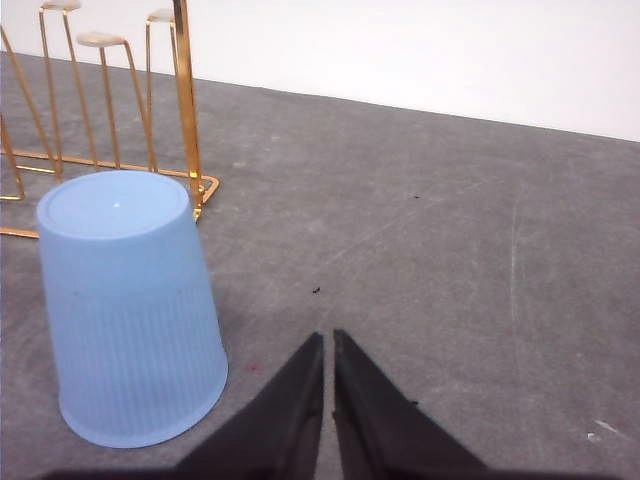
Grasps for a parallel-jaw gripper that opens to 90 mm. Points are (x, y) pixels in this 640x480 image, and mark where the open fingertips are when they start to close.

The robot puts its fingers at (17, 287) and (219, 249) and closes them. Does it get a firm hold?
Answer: Yes

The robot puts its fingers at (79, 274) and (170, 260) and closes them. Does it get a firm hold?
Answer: No

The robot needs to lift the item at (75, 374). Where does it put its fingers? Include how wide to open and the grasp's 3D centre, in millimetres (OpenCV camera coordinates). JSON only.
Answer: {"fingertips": [[12, 295], [226, 256]], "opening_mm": 84, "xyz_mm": [-85, 15, 193]}

